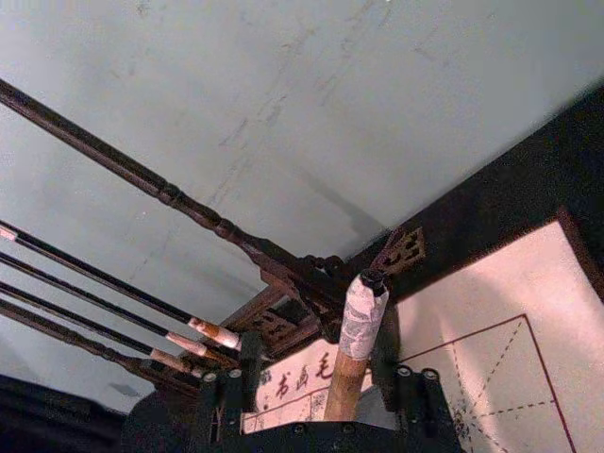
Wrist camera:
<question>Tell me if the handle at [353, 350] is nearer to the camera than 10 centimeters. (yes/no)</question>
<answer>no</answer>
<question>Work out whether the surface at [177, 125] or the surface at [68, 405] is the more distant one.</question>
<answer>the surface at [68, 405]</answer>
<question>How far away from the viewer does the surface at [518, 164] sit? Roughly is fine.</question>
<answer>29 centimeters</answer>
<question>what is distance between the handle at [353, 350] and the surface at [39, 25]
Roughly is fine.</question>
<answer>33 centimeters</answer>
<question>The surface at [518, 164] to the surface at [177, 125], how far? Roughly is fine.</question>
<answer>29 centimeters</answer>
